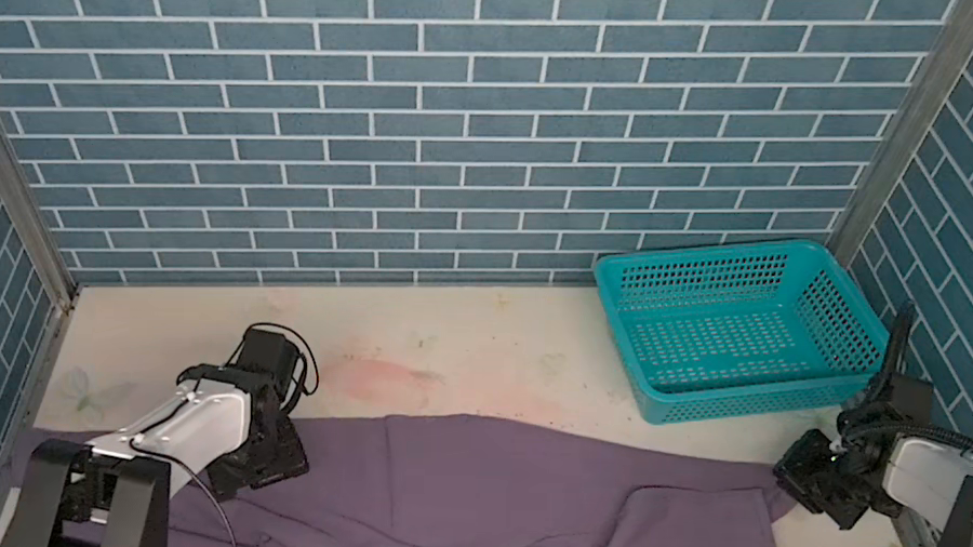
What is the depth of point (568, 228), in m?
1.188
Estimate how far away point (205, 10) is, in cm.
93.1
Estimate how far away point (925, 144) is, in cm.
103.3
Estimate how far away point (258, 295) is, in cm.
126.4
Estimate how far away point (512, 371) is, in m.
1.142
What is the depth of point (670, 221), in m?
1.172
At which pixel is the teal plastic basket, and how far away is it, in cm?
(696, 331), 118.8 cm
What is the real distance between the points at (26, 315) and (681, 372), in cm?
96.6
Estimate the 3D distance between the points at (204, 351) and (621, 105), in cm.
66.2
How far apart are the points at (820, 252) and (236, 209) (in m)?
0.851
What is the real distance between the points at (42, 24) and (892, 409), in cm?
102.9
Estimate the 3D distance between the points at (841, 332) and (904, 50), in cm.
36.7
